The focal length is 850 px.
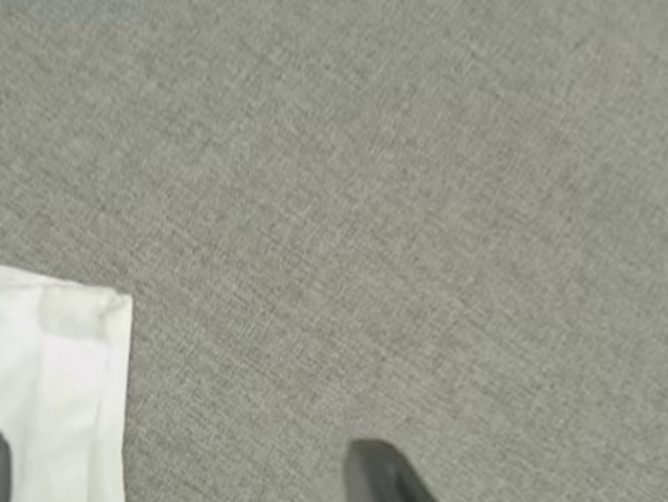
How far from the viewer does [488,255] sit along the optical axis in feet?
0.847

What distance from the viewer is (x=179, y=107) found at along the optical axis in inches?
9.55

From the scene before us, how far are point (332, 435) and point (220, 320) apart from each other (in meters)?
0.042

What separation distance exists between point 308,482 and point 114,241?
0.081 metres

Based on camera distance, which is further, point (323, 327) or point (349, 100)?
point (349, 100)

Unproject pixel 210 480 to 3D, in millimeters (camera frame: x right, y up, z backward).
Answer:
(-30, -58, -207)

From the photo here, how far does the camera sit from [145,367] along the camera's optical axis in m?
0.212

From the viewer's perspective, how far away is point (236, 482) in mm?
209

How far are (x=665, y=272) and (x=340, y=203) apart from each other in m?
0.101

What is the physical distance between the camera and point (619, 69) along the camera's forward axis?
0.306m

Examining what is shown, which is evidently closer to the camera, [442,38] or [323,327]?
[323,327]

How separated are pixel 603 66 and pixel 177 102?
142 mm

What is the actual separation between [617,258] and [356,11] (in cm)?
10.7

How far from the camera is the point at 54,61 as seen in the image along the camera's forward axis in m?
0.235

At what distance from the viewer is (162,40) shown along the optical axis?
249 millimetres

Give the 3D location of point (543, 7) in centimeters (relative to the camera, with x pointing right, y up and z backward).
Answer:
(6.5, 7.6, -30.7)

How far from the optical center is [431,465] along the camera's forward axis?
0.228m

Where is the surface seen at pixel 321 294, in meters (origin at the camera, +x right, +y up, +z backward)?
(-0.003, -0.012, -0.236)

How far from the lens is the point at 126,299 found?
212 mm

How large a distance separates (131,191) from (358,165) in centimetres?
6.6
